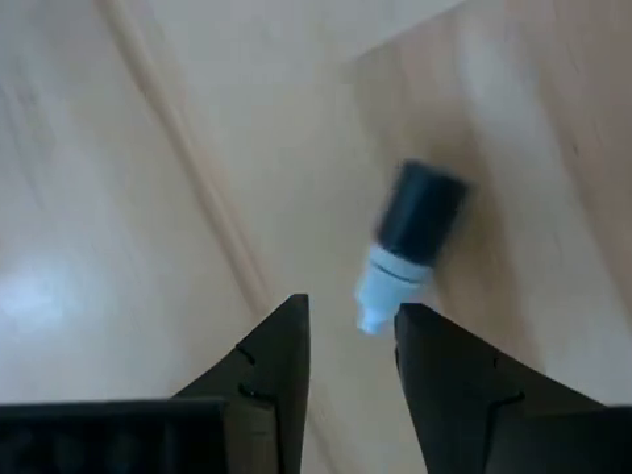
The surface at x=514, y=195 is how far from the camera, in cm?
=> 11.5
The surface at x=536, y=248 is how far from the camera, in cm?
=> 11.6
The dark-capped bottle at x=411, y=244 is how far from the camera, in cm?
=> 10.9
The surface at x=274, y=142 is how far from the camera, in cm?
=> 12.8
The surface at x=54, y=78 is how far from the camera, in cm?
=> 14.0
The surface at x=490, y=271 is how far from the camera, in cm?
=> 12.0
